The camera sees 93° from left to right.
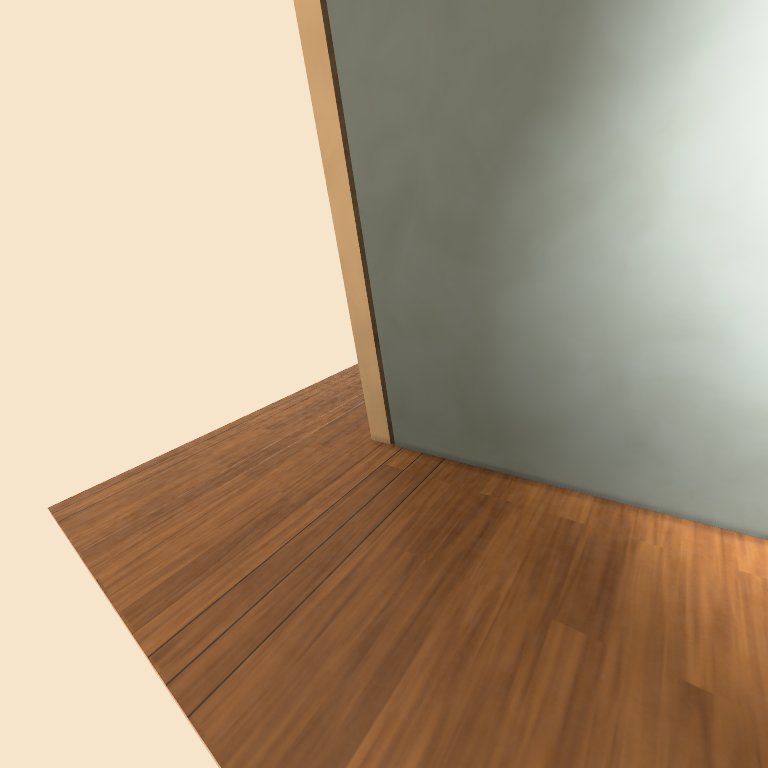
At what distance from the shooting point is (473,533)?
131.0 cm

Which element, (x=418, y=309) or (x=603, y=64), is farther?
(x=418, y=309)

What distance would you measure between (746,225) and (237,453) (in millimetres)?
2338

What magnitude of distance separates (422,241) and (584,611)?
4.398 feet

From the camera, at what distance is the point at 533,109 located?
3.580 feet

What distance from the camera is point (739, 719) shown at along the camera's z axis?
29.00 inches

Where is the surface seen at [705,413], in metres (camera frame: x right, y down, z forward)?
(0.966, 0.089, 1.093)

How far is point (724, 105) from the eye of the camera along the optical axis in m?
0.863

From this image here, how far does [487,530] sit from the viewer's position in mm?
1314

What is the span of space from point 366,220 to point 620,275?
1.010 metres

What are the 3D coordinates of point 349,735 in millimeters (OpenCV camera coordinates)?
(-76, 779, 807)

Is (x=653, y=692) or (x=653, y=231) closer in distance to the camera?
(x=653, y=692)

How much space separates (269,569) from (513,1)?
1925 millimetres

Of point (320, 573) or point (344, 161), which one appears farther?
point (344, 161)

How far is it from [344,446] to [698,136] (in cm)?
181.9

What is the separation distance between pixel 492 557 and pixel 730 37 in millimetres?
1470

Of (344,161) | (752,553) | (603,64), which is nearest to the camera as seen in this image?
(603,64)

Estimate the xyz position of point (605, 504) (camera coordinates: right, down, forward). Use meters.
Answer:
(0.820, 0.446, 1.348)

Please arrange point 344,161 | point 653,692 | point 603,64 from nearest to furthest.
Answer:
point 653,692 → point 603,64 → point 344,161

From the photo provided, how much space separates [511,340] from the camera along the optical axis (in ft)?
4.534

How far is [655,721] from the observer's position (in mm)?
753

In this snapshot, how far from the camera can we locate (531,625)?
0.973 metres

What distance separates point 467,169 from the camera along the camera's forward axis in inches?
49.79
